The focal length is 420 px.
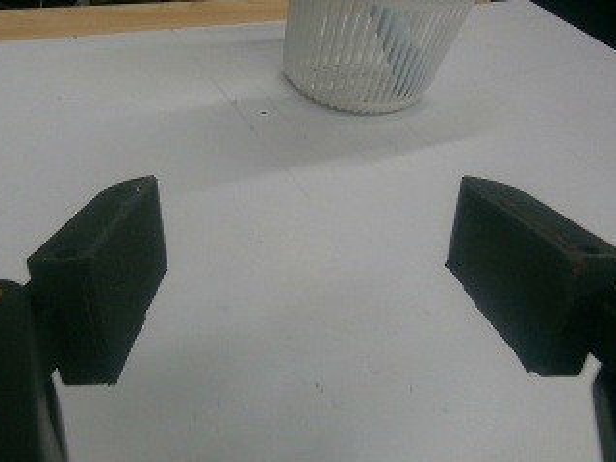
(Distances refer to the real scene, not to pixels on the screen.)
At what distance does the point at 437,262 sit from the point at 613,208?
0.175 m

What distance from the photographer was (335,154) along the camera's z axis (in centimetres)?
28.6

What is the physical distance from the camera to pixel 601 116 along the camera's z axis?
0.428m

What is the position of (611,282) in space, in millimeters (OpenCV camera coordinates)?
(54, 9, 77)

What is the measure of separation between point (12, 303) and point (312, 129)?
10.03 inches

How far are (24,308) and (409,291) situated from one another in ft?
0.611

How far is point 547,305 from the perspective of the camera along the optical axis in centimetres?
8.1

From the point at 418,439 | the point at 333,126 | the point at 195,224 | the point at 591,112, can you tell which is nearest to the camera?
the point at 418,439

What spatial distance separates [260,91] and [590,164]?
0.278 metres

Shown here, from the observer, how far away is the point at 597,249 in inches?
3.05

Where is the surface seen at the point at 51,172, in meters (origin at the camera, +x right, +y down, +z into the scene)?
(-0.141, -0.032, 0.219)

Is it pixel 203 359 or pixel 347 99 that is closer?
pixel 203 359

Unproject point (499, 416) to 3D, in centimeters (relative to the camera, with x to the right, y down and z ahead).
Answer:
(8.3, 8.1, 18.6)

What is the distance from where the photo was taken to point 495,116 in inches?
14.75

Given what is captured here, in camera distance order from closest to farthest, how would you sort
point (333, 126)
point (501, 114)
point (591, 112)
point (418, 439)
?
point (418, 439)
point (333, 126)
point (501, 114)
point (591, 112)

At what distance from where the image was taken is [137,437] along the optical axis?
14.6 centimetres

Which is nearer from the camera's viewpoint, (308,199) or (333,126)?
(308,199)

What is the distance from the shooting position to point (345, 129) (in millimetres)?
309

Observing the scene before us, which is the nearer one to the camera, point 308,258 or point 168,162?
point 308,258

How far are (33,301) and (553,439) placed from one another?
0.679 ft

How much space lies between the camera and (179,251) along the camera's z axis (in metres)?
0.205

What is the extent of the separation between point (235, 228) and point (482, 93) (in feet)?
0.979

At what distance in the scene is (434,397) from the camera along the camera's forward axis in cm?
18.4
